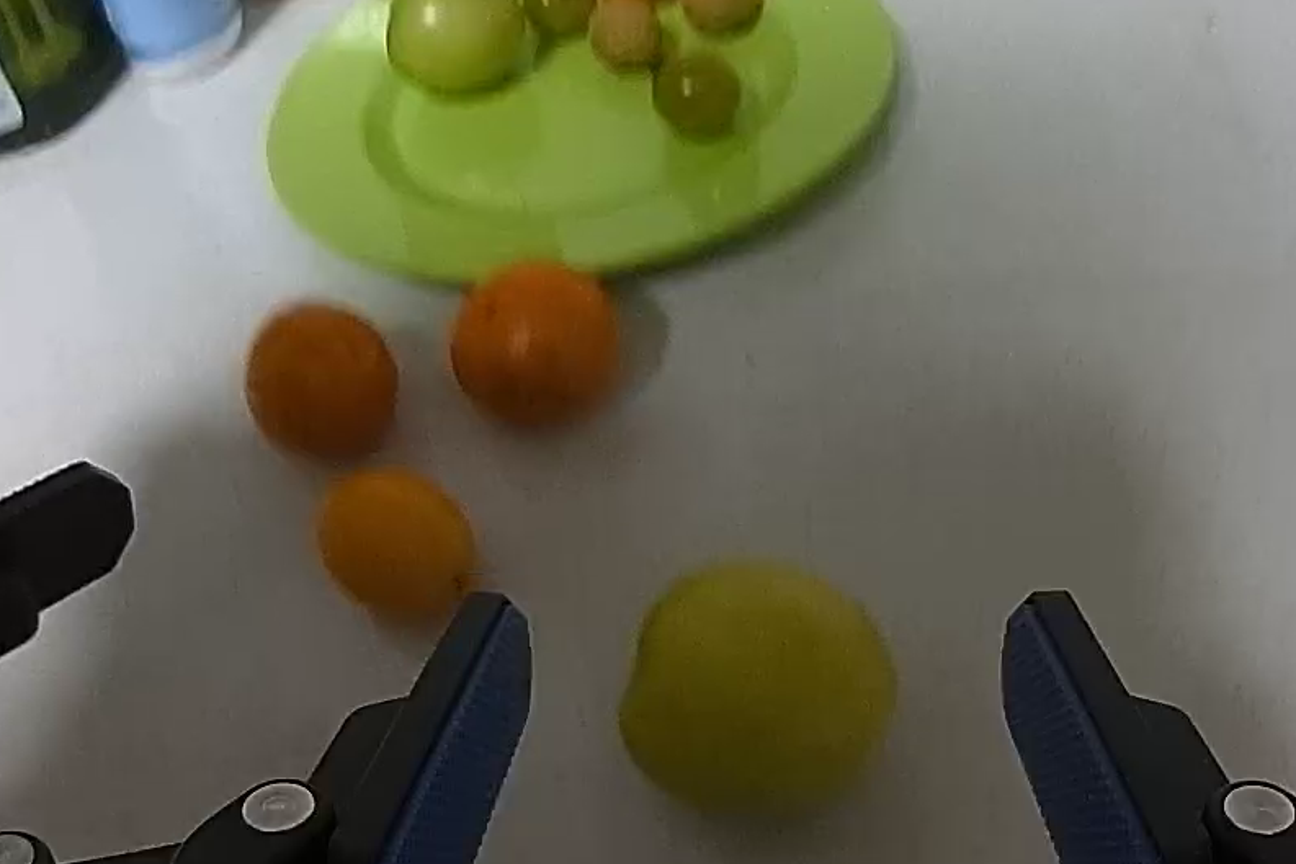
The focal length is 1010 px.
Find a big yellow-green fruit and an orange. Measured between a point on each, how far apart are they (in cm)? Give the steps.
Big yellow-green fruit: at (764, 680), depth: about 16.4 cm
Orange: at (536, 347), depth: about 23.3 cm
Gap in the image plane: about 7.7 cm
Depth gap = 23.3 - 16.4 = 6.9 cm
Distance = sqrt(gap in the image plane^2 + depth gap^2) = sqrt(7.7^2 + 6.9^2) = 10.3 cm
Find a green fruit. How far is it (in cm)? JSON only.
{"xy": [455, 15], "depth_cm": 32.2}
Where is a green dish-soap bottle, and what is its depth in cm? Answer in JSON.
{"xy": [36, 59], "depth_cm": 34.5}
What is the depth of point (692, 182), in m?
0.301
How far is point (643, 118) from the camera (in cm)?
33.3
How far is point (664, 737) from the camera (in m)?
0.167
